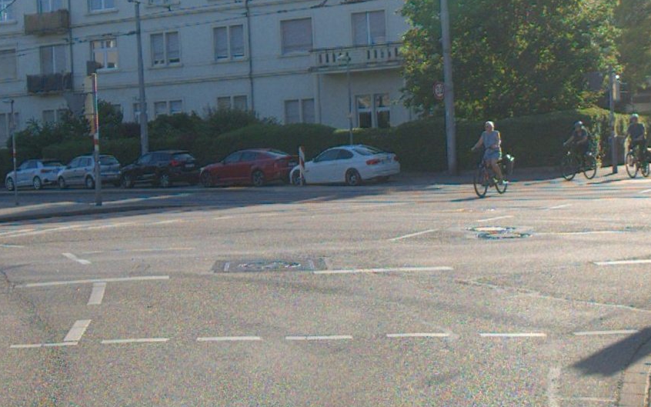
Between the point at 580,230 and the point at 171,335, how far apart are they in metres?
8.96

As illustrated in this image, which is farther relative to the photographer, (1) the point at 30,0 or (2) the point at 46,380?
(1) the point at 30,0

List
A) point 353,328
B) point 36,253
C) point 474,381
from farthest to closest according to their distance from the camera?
point 36,253 → point 353,328 → point 474,381

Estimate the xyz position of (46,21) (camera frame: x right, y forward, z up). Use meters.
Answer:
(-17.44, 76.29, 10.81)

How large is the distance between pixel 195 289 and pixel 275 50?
2339 inches

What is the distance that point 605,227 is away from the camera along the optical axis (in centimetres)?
1746

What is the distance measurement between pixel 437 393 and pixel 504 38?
40963 mm

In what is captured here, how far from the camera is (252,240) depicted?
17.1 metres

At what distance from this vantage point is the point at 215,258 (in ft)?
48.5

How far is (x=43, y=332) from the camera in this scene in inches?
386

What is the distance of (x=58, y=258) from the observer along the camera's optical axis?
15.5 metres

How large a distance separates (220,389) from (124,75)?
227 feet

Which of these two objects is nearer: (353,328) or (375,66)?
(353,328)

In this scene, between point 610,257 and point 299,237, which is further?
point 299,237

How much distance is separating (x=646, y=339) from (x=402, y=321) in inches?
74.2

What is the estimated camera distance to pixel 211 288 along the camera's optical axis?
12094 millimetres

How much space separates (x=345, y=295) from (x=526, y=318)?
193cm

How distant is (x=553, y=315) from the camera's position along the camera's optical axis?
10.3 metres

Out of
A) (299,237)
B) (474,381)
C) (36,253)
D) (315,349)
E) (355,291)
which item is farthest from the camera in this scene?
(299,237)

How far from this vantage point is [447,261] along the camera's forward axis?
13.9 m

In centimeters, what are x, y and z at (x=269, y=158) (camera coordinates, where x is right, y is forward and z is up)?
(-218, 4860, 167)

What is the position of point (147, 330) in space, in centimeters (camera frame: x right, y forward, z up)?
(-139, 969, -95)

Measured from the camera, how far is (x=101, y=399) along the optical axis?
735 cm
